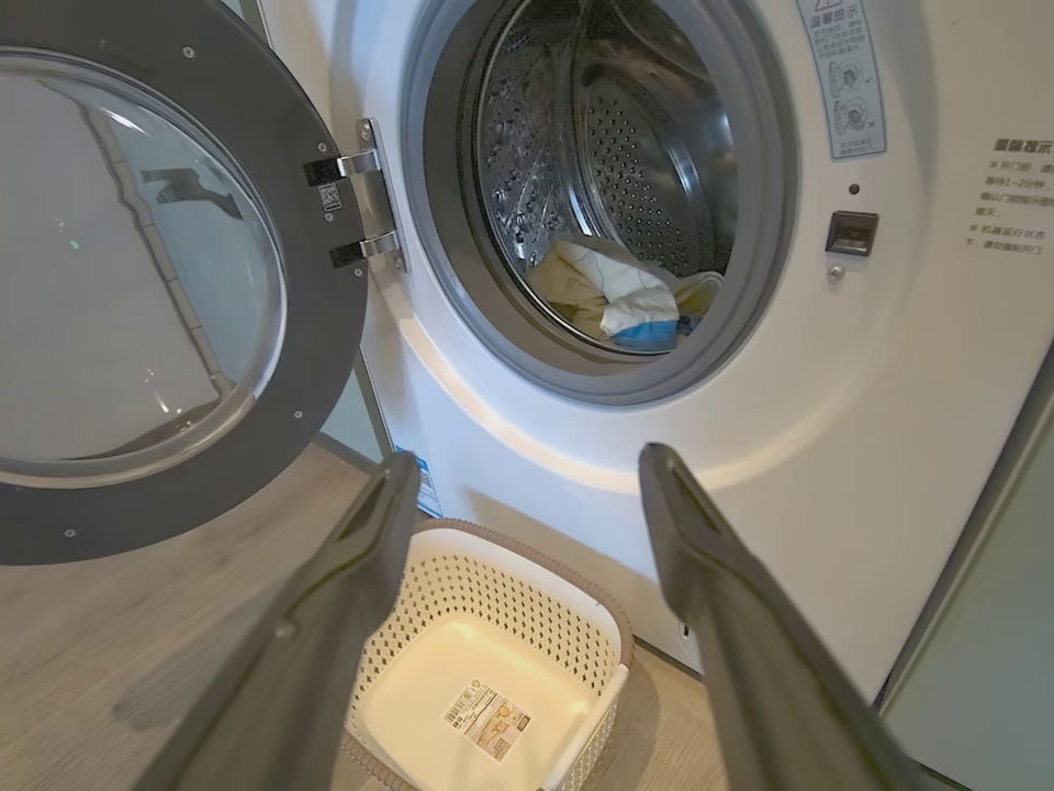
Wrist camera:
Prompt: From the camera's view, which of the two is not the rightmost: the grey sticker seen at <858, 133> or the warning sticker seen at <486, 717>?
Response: the warning sticker

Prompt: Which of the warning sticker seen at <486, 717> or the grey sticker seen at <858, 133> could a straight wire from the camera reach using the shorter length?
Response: the grey sticker

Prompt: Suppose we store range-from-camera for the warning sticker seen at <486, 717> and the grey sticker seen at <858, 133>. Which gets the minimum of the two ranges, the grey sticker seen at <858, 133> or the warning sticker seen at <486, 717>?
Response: the grey sticker

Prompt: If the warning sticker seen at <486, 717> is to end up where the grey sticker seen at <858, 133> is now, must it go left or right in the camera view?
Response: right

